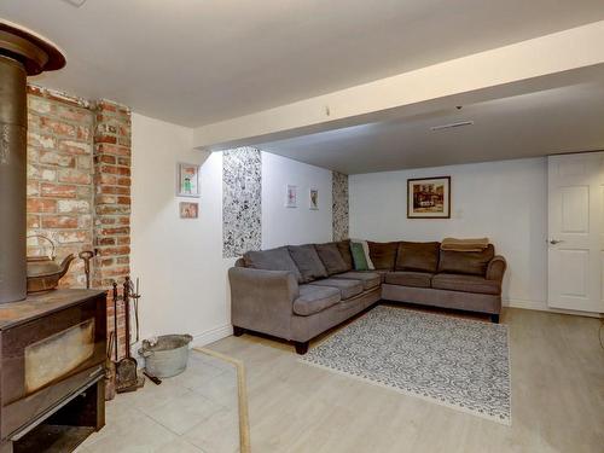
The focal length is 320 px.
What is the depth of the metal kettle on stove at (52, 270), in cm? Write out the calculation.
Edges: (40, 234), (40, 292)
Actual span ≈ 31.5 cm
Span in the image = 292 − 234 = 58 px
Distance = focal length × actual span / span in the image = 320 × 31.5 / 58 = 173.8 cm
